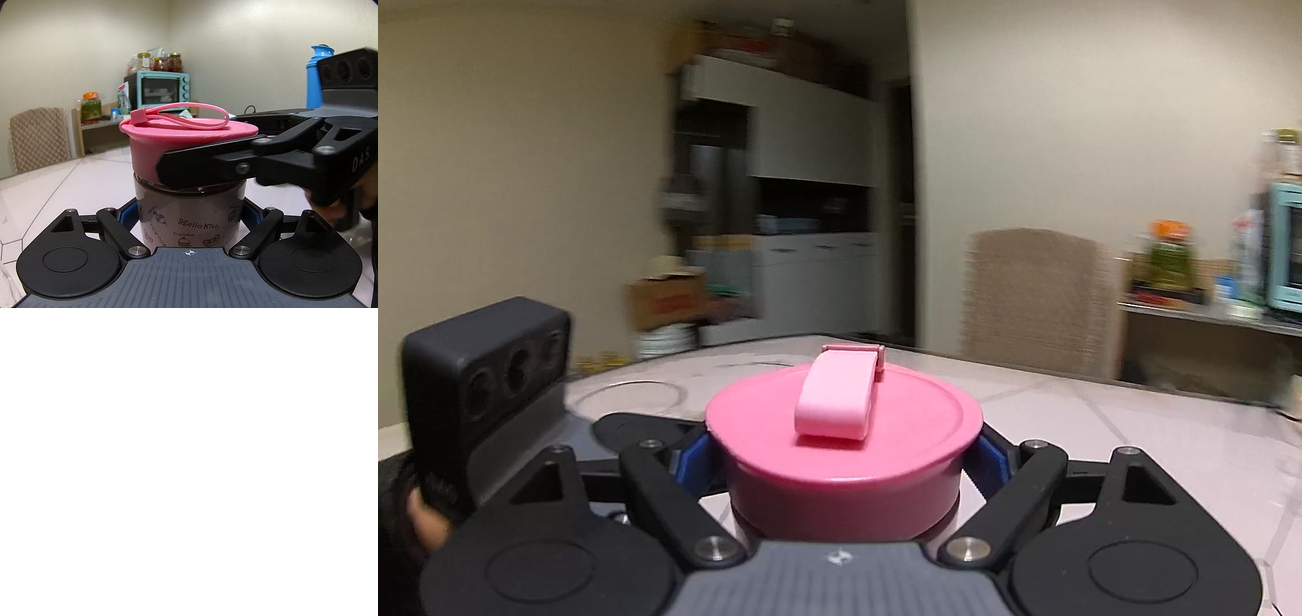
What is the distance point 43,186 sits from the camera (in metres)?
0.290

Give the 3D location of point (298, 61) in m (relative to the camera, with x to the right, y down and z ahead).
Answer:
(0.571, -0.500, 0.709)

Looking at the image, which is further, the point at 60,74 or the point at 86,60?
the point at 86,60

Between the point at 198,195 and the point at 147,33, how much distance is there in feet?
5.150

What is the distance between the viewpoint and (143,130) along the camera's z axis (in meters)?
0.091

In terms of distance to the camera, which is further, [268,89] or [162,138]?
[268,89]

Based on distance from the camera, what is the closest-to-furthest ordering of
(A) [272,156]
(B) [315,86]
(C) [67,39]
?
(A) [272,156], (B) [315,86], (C) [67,39]

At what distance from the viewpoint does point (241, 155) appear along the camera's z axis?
72mm

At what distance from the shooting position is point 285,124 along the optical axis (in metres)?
0.135

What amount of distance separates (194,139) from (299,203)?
10.47 inches

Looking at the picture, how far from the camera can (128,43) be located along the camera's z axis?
1.123 m

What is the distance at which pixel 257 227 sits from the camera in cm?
7.8

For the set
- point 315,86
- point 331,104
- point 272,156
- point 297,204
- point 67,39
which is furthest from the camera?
point 67,39

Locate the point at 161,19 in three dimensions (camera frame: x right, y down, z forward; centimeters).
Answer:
(-25.6, -124.1, 123.7)

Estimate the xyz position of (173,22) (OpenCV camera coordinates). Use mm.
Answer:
(-152, -1188, 1242)

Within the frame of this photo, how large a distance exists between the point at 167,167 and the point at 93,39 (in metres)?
1.389

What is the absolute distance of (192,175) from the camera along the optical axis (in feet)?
0.273

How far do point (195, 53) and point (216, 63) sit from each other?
0.230 meters

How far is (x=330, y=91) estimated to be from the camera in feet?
0.398

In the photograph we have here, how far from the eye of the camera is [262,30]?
0.791 metres

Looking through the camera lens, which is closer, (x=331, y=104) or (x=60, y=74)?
(x=331, y=104)

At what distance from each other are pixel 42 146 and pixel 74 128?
0.252 m

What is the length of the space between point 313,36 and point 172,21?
3.889 feet
